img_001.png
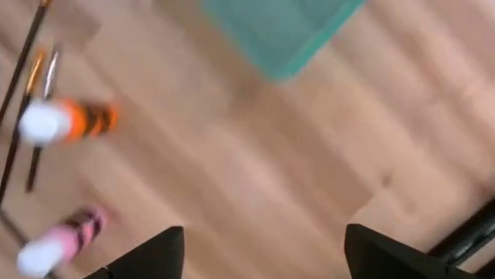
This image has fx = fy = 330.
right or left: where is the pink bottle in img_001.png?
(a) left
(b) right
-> a
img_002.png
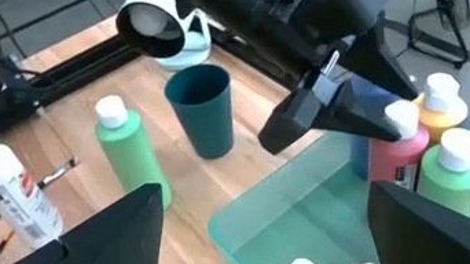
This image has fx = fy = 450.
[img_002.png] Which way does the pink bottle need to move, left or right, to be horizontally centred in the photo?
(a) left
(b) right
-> a
